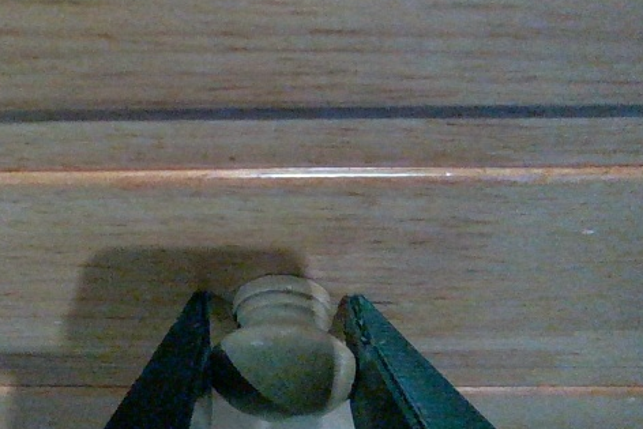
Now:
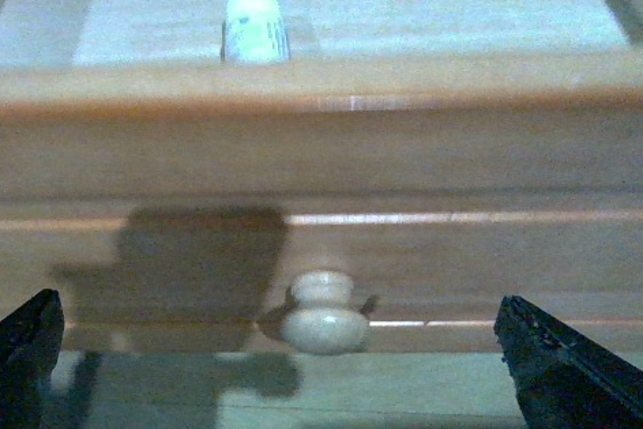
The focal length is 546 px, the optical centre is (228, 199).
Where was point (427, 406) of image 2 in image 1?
out of view
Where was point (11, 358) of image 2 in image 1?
on the gripper
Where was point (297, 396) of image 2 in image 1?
out of view
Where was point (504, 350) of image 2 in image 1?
on the gripper
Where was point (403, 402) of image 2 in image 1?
out of view
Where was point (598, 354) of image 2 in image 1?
on the gripper
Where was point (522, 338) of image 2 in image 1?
on the gripper
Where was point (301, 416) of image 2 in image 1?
out of view
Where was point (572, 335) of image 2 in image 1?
on the gripper
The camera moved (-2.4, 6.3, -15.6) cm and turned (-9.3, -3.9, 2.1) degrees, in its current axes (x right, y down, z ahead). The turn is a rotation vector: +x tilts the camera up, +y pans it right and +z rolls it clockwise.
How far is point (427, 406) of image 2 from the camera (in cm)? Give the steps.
In image 1: out of view, so can't triangulate
Depth by eye ≈ 48.1 cm
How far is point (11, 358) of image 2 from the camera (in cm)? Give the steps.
In image 1: it moves with the camera, so can't triangulate
Depth by eye ≈ 8.1 cm
